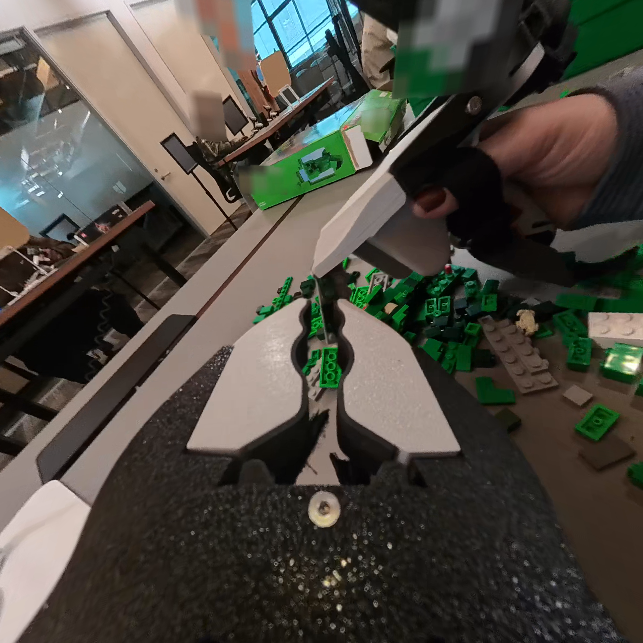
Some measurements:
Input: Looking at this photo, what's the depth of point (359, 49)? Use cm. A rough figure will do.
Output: Point (359, 49) sits about 156 cm away.
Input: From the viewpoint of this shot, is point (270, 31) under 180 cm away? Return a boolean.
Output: False
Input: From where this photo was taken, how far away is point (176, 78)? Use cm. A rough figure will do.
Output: That's 361 cm.
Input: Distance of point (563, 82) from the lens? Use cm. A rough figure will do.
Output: I'd estimate 35 cm.
